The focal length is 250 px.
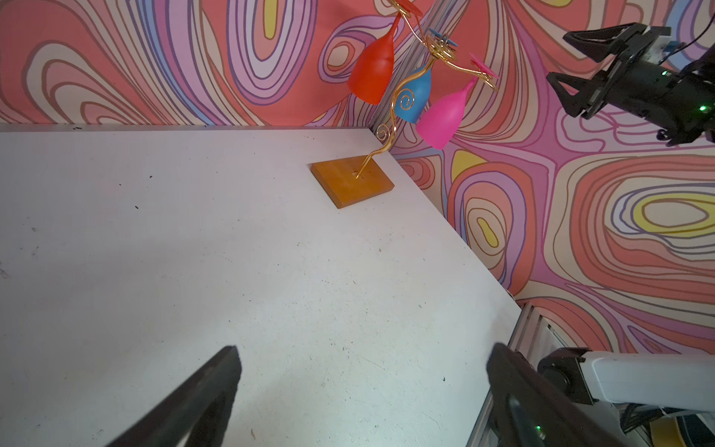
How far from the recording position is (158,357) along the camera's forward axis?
28.3 centimetres

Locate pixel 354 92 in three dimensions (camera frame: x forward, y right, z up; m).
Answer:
(0.533, -0.011, 0.254)

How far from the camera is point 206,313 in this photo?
0.330 meters

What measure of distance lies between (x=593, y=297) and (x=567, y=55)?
537 mm

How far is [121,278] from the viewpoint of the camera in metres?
0.309

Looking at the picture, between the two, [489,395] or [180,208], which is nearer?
[180,208]

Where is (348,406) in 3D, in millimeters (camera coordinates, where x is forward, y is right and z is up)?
(345, -16, -242)

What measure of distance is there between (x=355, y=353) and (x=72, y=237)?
15.75 inches

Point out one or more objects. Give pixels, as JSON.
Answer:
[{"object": "wine glass rack", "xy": [350, 181]}]

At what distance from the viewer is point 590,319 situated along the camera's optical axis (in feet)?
2.075

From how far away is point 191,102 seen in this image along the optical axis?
504 mm

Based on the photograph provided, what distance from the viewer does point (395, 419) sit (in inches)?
14.28

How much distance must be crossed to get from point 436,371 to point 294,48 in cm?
68.0

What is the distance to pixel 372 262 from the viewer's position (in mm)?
522

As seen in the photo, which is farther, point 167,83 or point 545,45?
point 545,45

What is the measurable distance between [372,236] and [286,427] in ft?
1.158

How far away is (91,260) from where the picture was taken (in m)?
0.305

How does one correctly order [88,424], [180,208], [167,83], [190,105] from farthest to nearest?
[190,105] → [167,83] → [180,208] → [88,424]
